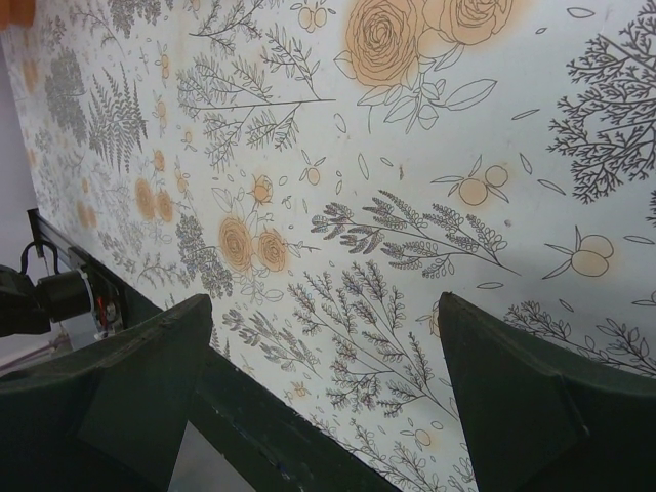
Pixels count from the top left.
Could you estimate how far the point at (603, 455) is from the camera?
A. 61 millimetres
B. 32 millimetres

A

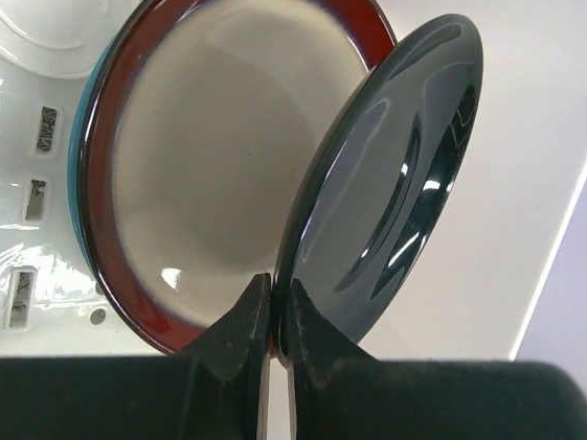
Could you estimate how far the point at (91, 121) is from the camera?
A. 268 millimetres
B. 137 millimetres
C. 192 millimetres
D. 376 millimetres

B

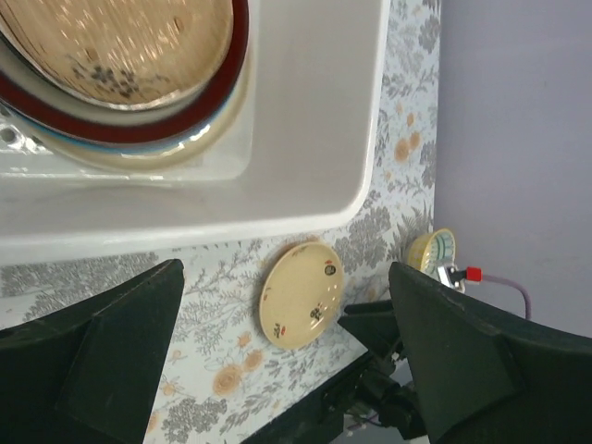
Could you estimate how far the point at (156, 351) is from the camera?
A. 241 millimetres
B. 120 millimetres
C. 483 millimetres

B

